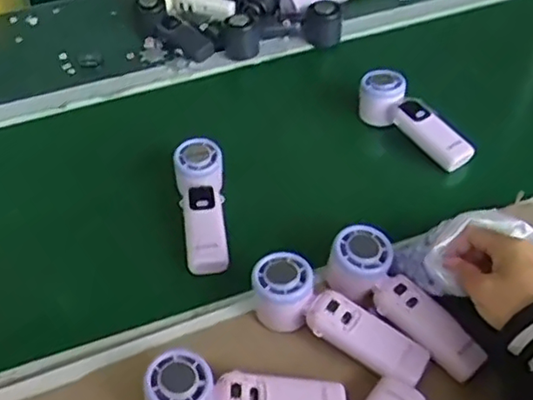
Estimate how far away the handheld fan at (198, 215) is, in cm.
67.1
